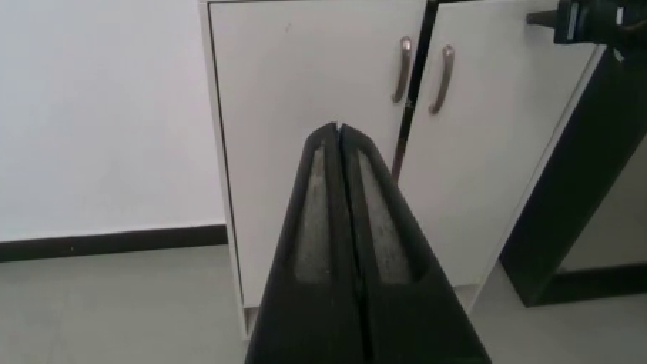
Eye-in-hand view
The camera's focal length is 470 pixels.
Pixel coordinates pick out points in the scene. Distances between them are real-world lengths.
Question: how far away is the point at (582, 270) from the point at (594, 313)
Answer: 15 centimetres

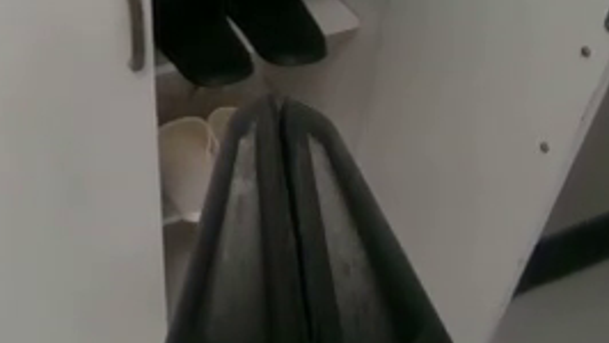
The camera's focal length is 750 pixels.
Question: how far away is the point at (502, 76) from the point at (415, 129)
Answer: 13 centimetres

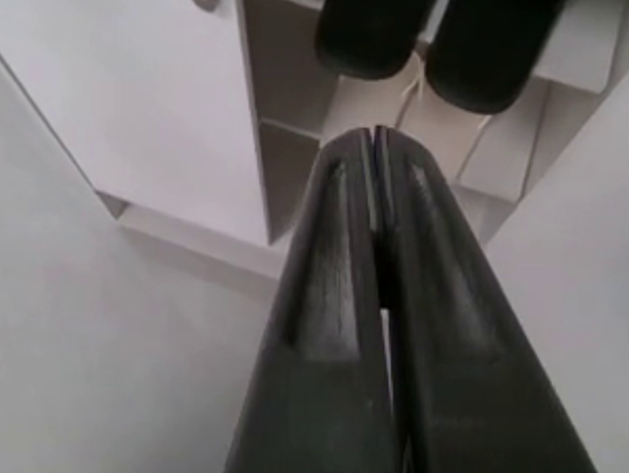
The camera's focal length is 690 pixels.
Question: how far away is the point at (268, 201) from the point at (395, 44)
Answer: 41 centimetres

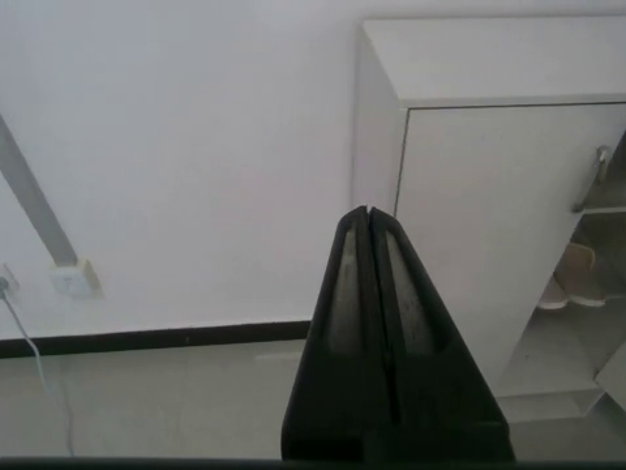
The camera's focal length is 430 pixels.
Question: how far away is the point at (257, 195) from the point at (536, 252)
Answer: 47 centimetres

